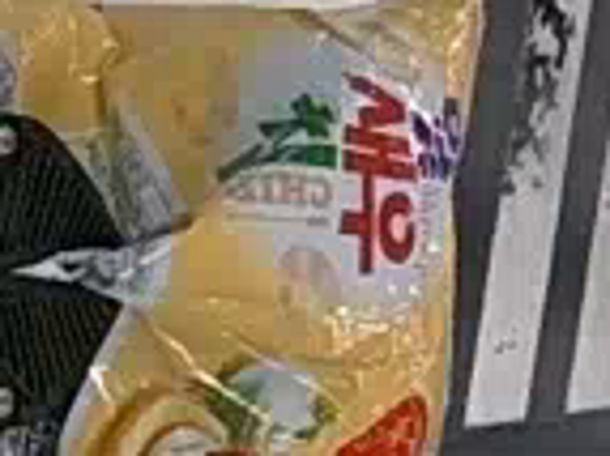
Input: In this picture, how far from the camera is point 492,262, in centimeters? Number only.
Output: 239.0
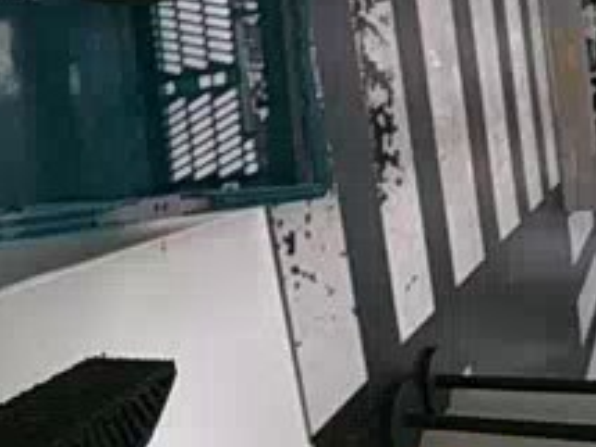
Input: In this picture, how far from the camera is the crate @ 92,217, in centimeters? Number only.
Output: 29.0
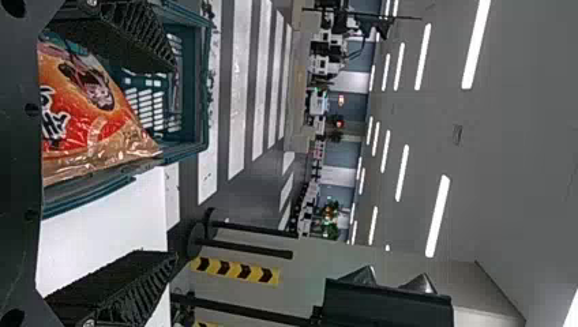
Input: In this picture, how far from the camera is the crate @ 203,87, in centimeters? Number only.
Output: 47.0
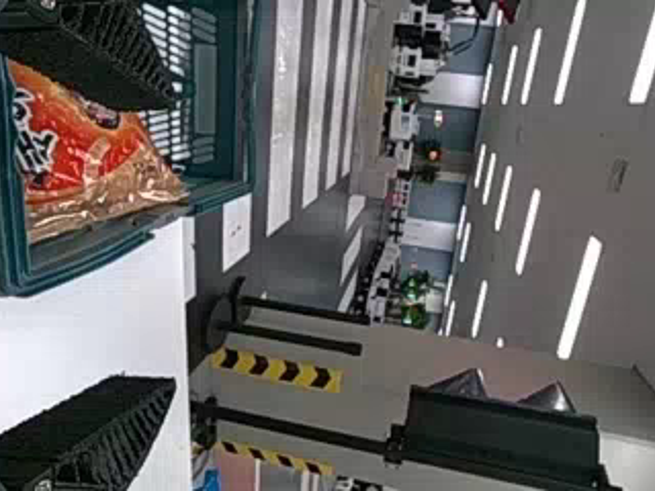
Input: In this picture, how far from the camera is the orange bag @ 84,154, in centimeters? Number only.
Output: 28.7
